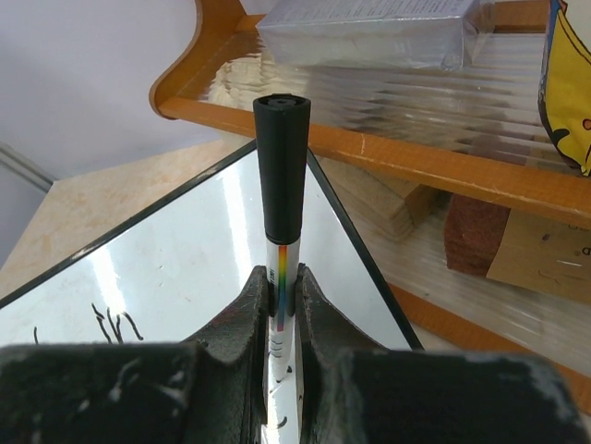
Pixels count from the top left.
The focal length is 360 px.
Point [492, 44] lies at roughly 8.9 inches from the camera.
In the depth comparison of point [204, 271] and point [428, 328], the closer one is point [204, 271].
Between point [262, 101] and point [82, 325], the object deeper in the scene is point [82, 325].
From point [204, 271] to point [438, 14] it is 7.8 inches.
